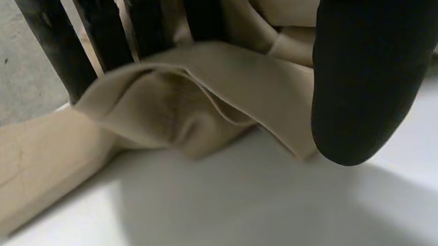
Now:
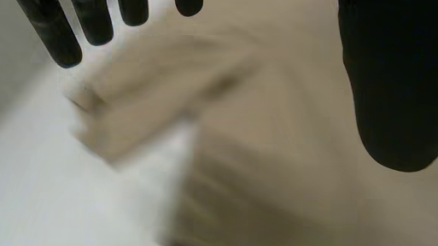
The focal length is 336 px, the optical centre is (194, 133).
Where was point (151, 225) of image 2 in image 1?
out of view
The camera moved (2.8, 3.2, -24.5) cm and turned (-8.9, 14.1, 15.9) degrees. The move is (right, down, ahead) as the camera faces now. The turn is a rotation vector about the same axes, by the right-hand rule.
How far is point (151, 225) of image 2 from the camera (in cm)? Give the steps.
Match in image 1: out of view, so can't triangulate
Depth ≈ 28.7 cm
